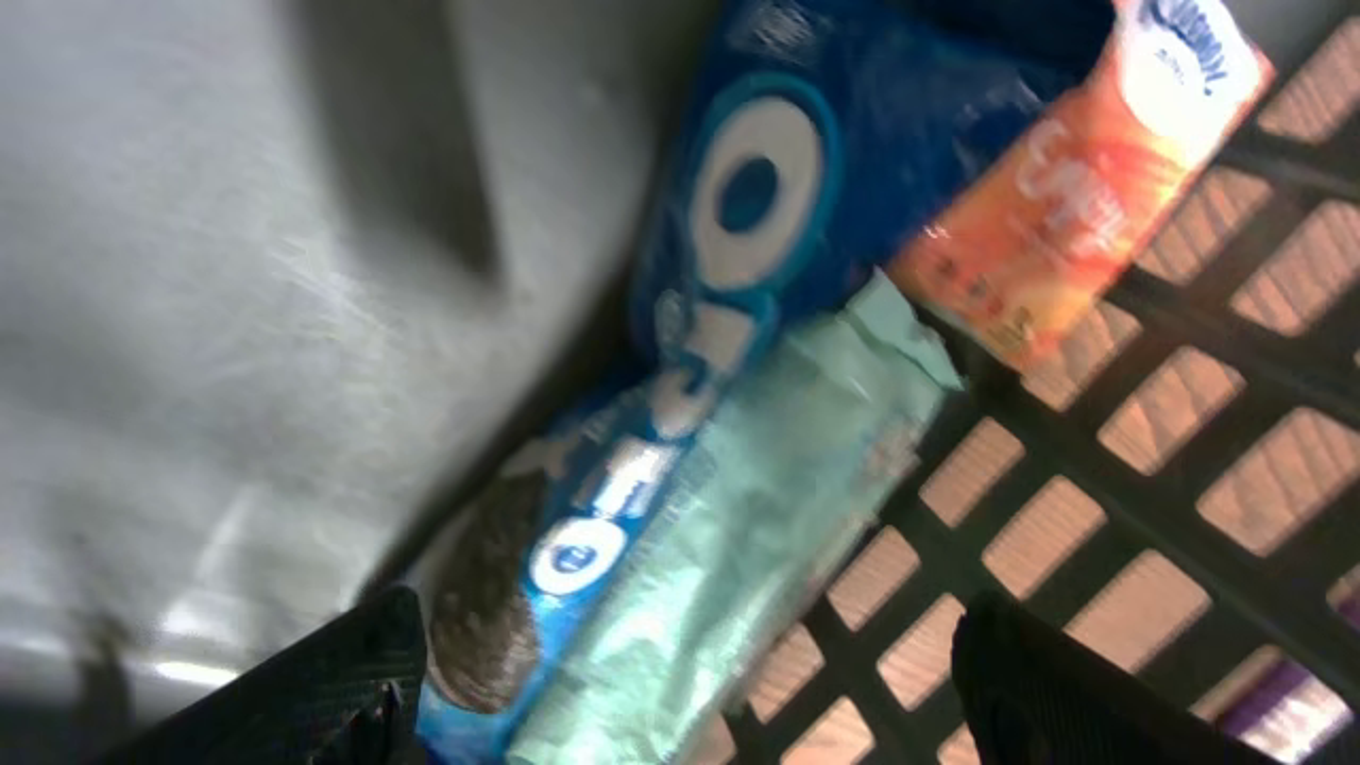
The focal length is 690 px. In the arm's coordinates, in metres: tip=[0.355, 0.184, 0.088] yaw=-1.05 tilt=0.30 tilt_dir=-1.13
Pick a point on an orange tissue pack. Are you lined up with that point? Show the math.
Orange tissue pack: pixel (1063, 181)
Going straight down, the gripper lands at: (640, 525)
Offset right in the image ≈ 0.085 m
Offset up in the image ≈ 0.049 m
Image right, in the arm's axes = (cos(yaw), sin(yaw)) = (cos(-1.05), sin(-1.05)) = (0.498, -0.867)
Image up, in the arm's axes = (-sin(yaw), cos(yaw)) = (0.867, 0.498)
Move = offset right * image right + offset up * image up = 0.085 * (0.498, -0.867) + 0.049 * (0.867, 0.498) = (0.085, -0.049) m
New position = tip + move = (0.355, 0.184) + (0.085, -0.049) = (0.440, 0.135) m
Length of the move = sqrt(0.085^2 + (-0.049)^2) = 0.098 m
Lined up (within 0.02 m)? 0.098 >= 0.02, so no
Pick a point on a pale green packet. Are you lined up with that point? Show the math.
Pale green packet: pixel (742, 530)
Going straight down, the gripper lands at: (640, 525)
Offset right in the image ≈ 0.019 m
Offset up in the image ≈ -0.006 m
Image right, in the arm's axes = (cos(yaw), sin(yaw)) = (cos(-1.05), sin(-1.05)) = (0.498, -0.867)
Image up, in the arm's axes = (-sin(yaw), cos(yaw)) = (0.867, 0.498)
Move = offset right * image right + offset up * image up = 0.019 * (0.498, -0.867) + (-0.006) * (0.867, 0.498) = (0.004, -0.019) m
New position = tip + move = (0.355, 0.184) + (0.004, -0.019) = (0.359, 0.165) m
Length of the move = sqrt(0.004^2 + (-0.019)^2) = 0.019 m
Lined up (within 0.02 m)? 0.019 < 0.02, so yes
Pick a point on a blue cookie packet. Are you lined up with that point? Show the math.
Blue cookie packet: pixel (732, 213)
Going straight down, the gripper lands at: (640, 525)
Offset right in the image ≈ 0.020 m
Offset up in the image ≈ 0.046 m
Image right, in the arm's axes = (cos(yaw), sin(yaw)) = (cos(-1.05), sin(-1.05)) = (0.498, -0.867)
Image up, in the arm's axes = (-sin(yaw), cos(yaw)) = (0.867, 0.498)
Move = offset right * image right + offset up * image up = 0.020 * (0.498, -0.867) + 0.046 * (0.867, 0.498) = (0.050, 0.006) m
New position = tip + move = (0.355, 0.184) + (0.050, 0.006) = (0.405, 0.190) m
Length of the move = sqrt(0.050^2 + 0.006^2) = 0.050 m
Lined up (within 0.02 m)? 0.050 >= 0.02, so no
